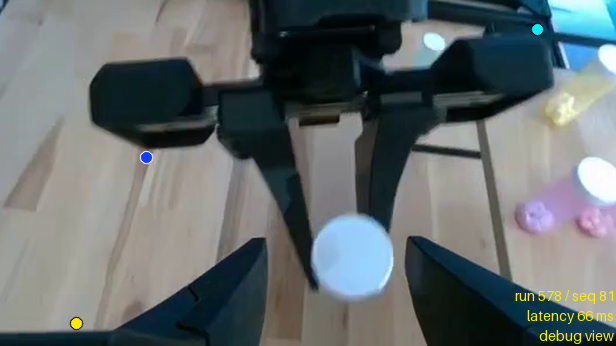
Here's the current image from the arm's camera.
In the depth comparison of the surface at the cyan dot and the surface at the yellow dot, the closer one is the surface at the yellow dot.
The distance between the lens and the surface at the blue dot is 40cm.
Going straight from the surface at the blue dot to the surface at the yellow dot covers 17cm.
